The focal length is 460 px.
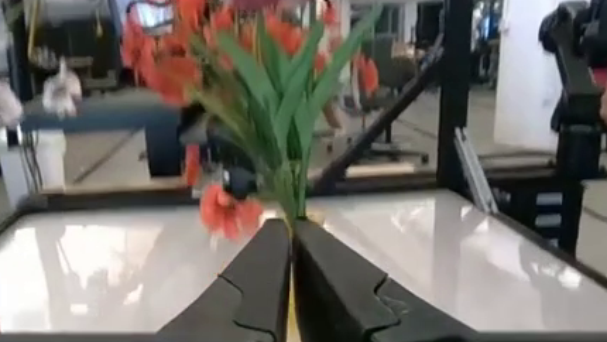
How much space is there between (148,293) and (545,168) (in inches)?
28.71

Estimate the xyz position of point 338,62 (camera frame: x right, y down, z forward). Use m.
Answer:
(0.025, -0.080, 0.344)

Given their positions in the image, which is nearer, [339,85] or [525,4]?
[339,85]

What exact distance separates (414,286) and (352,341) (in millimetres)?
470

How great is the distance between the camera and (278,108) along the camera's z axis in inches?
13.39

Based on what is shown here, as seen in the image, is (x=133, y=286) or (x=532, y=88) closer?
(x=133, y=286)

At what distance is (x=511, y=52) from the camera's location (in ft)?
14.04

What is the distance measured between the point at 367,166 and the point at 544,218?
12.41 inches

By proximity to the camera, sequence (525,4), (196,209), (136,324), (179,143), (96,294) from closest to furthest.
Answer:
(136,324) < (96,294) < (196,209) < (179,143) < (525,4)

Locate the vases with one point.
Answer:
(292, 313)

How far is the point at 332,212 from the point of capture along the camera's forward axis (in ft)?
2.36

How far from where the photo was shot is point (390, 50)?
165.01 inches

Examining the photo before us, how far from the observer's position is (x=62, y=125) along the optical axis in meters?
0.99

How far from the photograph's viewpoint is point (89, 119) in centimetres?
99.2

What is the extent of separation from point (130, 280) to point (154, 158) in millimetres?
574

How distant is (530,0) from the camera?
161.98 inches

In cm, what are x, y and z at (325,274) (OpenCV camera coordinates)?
(0.3, 1.7, 7.7)

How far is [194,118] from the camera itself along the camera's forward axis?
1.12 metres
